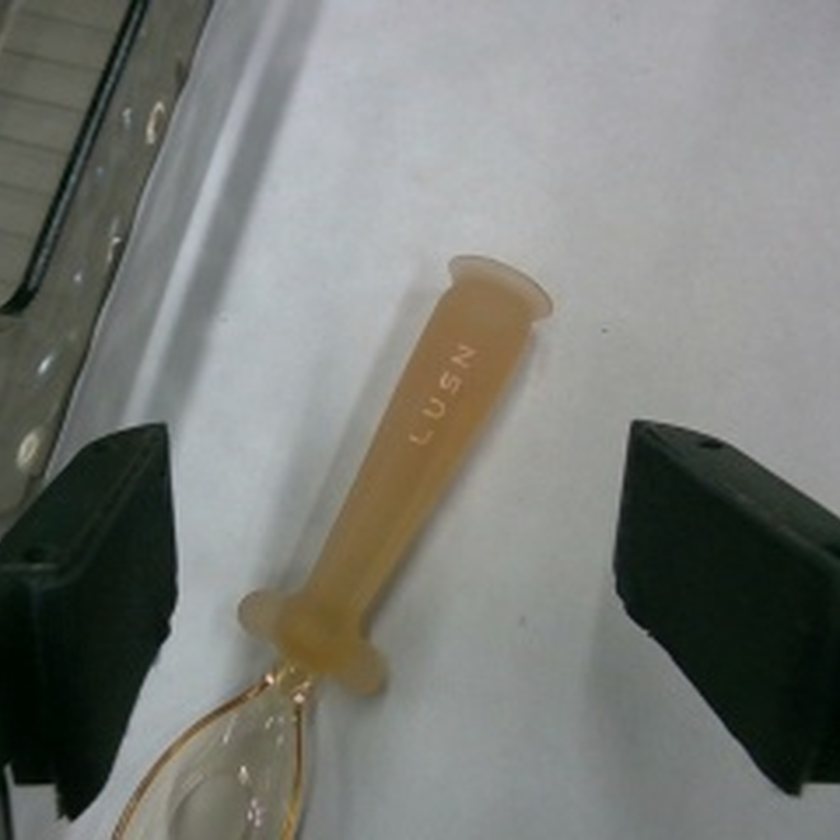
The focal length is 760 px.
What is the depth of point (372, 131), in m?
0.164
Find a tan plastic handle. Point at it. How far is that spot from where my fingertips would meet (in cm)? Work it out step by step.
Where the fingertips would meet: at (400, 471), depth ≈ 11.4 cm
Tan plastic handle: at (474, 341), depth ≈ 14.3 cm
Forward = object depth − fingertip depth = 14.3 − 11.4 = 2.9 cm
Right of the fingertips ≈ 1.6 cm
Down from the fingertips ≈ -2.2 cm
Total distance = √(forward² + right² + down²) = √(2.9² + 1.6² + (-2.2)²) = 4.0 cm
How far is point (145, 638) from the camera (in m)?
0.086
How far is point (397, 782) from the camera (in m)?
0.136
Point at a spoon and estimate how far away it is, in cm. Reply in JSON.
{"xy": [218, 792], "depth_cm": 13.6}
